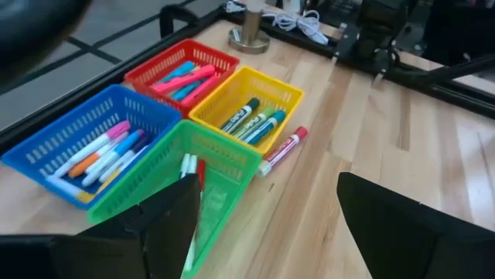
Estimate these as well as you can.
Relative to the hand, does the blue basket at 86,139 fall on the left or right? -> Left
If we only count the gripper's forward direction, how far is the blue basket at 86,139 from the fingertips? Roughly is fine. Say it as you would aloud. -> Twenty-one centimetres
